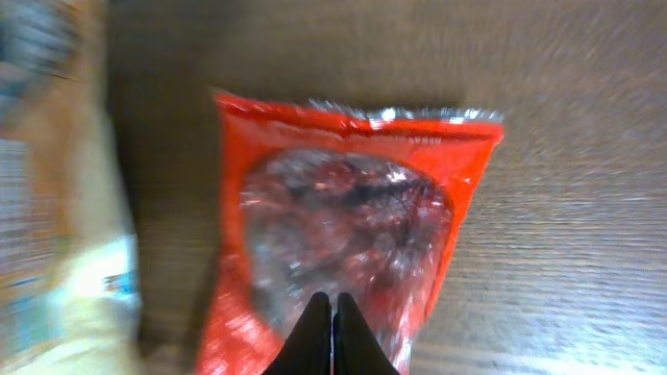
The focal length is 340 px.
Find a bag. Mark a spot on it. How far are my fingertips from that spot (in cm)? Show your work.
Where the fingertips would meet: at (329, 310), depth ≈ 9.5 cm
Bag: at (350, 181), depth ≈ 14.5 cm
Forward = object depth - fingertip depth = 14.5 - 9.5 = 5.0 cm
Right of the fingertips ≈ 0.9 cm
Down from the fingertips ≈ -3.7 cm
Total distance = sqrt(forward^2 + right^2 + down^2) = sqrt(5.0^2 + 0.9^2 + (-3.7)^2) = 6.3 cm
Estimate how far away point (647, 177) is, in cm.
12.7
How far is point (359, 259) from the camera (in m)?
0.147
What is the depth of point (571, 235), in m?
0.133
